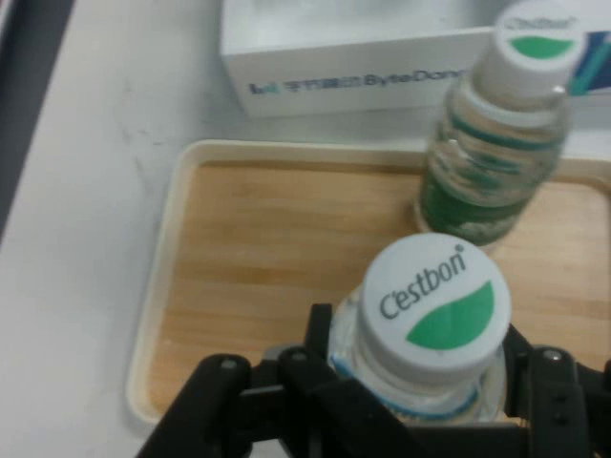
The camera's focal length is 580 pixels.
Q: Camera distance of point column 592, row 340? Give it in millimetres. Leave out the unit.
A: 342
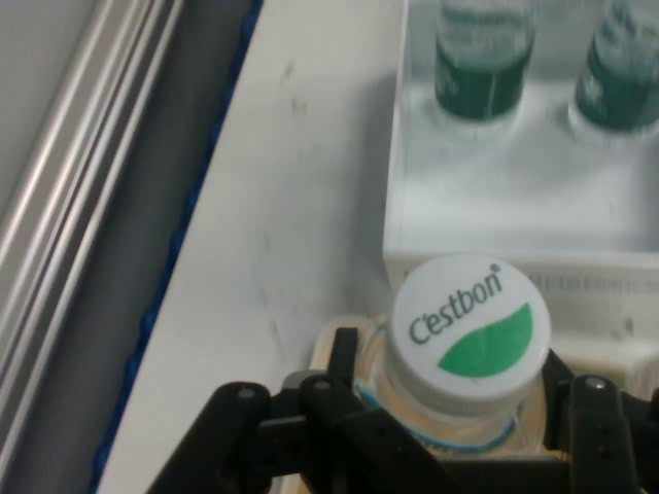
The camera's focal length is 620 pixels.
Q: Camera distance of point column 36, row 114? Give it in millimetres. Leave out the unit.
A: 523
